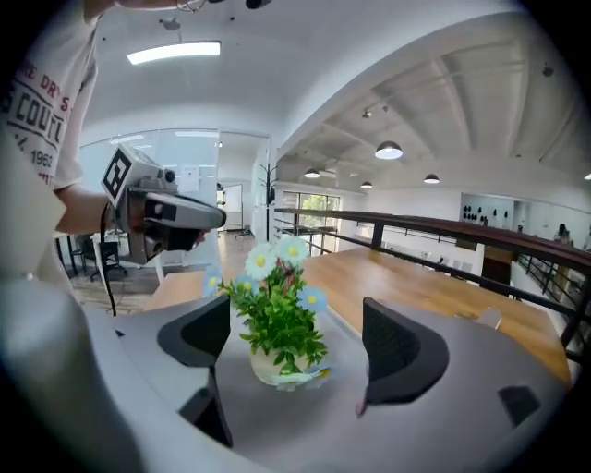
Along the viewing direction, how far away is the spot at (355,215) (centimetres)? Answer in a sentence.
The depth of the spot at (355,215) is 103 cm.
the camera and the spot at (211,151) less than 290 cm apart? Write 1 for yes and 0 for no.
1
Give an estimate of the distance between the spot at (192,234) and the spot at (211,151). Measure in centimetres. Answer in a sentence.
Going straight from the spot at (192,234) to the spot at (211,151) covers 257 cm.
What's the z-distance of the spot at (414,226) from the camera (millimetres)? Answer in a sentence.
The camera is separated from the spot at (414,226) by 639 mm.
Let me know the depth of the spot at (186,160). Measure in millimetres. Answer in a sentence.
From where the picture was taken, the spot at (186,160) is about 1781 mm away.
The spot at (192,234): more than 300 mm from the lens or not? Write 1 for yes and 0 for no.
0
